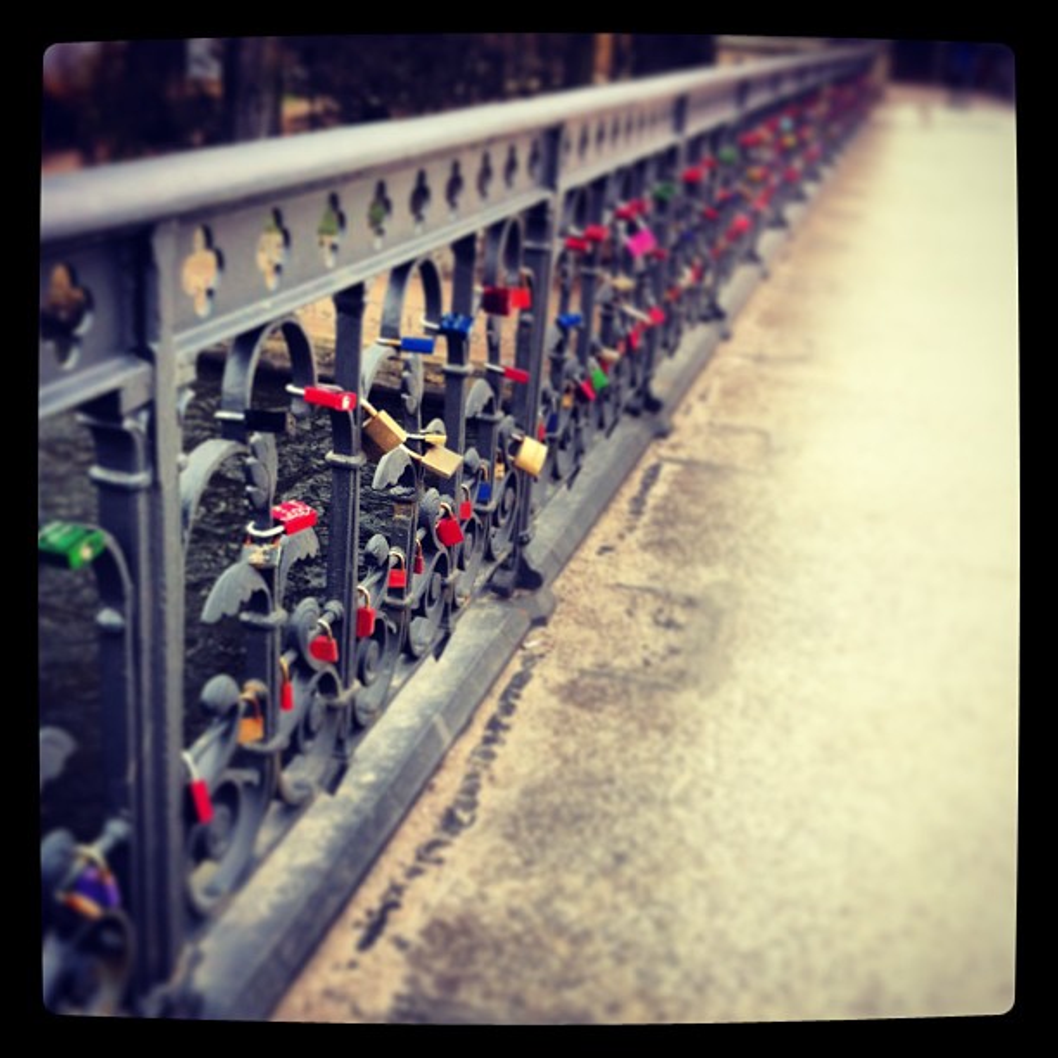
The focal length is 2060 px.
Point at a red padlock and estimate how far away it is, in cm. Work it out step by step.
Position in the image: (197, 792)
Opposite edges: (187, 752), (208, 822)
Size in the image = √((208 - 187)² + (822 - 752)²) = 73 px
Physical size ≈ 6.7 cm
Depth = focal length · physical size / size in the image = 2060 · 6.7 / 73 = 189.1 cm
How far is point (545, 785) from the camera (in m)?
2.253
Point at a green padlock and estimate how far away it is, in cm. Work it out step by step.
Position in the image: (70, 543)
Opposite edges: (37, 543), (106, 545)
Size in the image = √((106 - 37)² + (545 - 543)²) = 69 px
Physical size ≈ 5.5 cm
Depth = focal length · physical size / size in the image = 2060 · 5.5 / 69 = 164.2 cm
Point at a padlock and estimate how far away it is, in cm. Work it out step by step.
Position in the image: (92, 885)
Opposite edges: (92, 846), (94, 917)
Size in the image = √((94 - 92)² + (917 - 846)²) = 71 px
Physical size ≈ 6.1 cm
Depth = focal length · physical size / size in the image = 2060 · 6.1 / 71 = 177.0 cm
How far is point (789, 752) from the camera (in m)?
2.188
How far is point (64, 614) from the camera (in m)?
1.707
